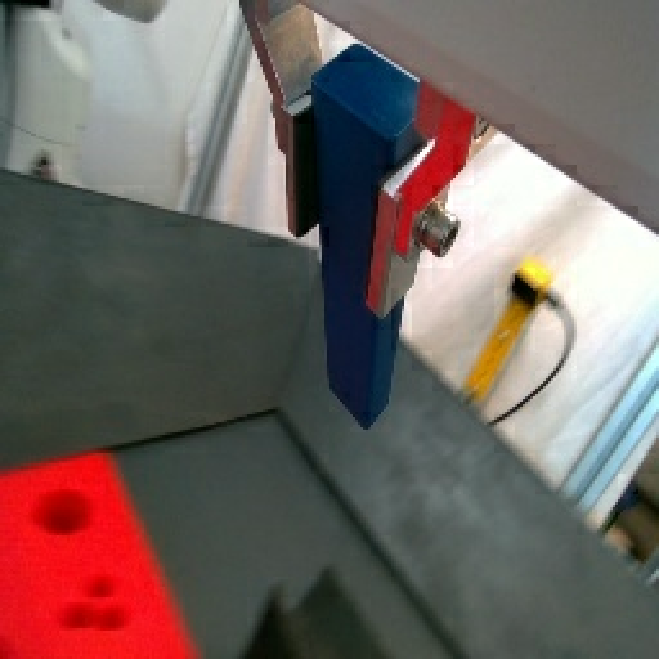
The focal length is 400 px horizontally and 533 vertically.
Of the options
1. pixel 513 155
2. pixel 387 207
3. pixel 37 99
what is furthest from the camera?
pixel 513 155

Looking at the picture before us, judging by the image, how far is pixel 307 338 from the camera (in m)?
0.67

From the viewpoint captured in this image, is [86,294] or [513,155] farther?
[513,155]

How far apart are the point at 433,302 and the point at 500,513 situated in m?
0.30

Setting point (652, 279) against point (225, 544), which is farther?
point (652, 279)

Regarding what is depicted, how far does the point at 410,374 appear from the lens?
2.023 feet

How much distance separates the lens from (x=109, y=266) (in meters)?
0.44

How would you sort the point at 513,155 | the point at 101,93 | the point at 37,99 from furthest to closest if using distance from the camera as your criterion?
the point at 101,93 → the point at 513,155 → the point at 37,99

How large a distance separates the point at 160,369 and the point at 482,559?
1.407 ft

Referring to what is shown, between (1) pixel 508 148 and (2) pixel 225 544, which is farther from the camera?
(1) pixel 508 148

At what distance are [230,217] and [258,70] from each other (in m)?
0.26

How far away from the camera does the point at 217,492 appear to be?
0.46m

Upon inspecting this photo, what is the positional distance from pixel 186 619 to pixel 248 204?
2.386 ft

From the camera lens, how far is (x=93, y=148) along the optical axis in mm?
857

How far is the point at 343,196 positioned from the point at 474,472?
0.49 m

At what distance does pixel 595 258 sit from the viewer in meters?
0.58

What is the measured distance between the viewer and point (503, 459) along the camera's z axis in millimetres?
547

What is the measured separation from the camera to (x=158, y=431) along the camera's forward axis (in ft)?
1.53

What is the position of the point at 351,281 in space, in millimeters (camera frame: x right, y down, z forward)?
(11, -14, 150)

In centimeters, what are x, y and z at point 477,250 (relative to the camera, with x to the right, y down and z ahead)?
(26.4, -10.3, 68.0)

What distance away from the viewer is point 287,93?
0.12 metres

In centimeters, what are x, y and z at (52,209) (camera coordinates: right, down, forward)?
(-26.8, -9.2, 39.8)

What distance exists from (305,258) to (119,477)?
1.294 ft
